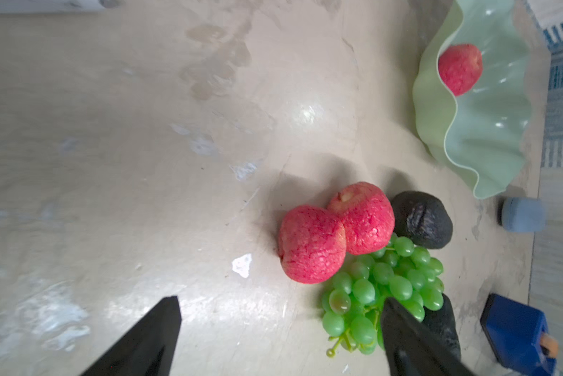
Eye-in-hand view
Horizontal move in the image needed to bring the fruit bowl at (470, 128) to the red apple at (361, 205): left.
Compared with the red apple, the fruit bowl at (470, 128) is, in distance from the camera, farther.
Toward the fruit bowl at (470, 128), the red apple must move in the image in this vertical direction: up.
